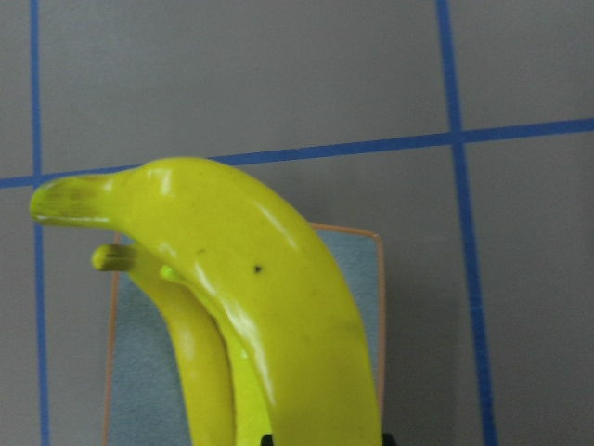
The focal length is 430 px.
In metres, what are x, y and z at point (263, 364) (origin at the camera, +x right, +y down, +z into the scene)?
(-0.010, 0.041, 0.127)

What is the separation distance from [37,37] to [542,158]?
502 mm

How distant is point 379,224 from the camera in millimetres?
360

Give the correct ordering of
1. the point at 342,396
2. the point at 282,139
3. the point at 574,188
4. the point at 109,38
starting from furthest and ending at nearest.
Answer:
the point at 109,38 → the point at 282,139 → the point at 574,188 → the point at 342,396

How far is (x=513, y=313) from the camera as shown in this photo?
1.092 feet

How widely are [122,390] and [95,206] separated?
0.804 feet

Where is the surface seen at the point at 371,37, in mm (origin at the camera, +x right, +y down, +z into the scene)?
(64, -161, 370)

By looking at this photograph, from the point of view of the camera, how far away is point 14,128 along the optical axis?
0.454 metres

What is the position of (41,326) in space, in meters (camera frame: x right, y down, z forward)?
(-0.260, 0.103, 0.437)

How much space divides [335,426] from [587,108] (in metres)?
0.327

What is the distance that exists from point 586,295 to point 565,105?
0.146m

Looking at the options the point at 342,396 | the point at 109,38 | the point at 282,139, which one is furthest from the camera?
the point at 109,38

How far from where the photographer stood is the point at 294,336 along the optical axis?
0.125 m

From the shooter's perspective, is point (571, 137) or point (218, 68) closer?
point (571, 137)

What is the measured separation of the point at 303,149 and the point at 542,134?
0.191 metres

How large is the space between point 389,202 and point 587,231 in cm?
14.9

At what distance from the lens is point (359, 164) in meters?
0.367

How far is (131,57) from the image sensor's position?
16.74 inches

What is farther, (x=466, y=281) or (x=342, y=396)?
(x=466, y=281)

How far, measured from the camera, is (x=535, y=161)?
33.5 centimetres

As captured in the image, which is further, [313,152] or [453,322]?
[313,152]

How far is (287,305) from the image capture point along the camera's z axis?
12.7 centimetres

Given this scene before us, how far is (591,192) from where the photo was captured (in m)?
0.325
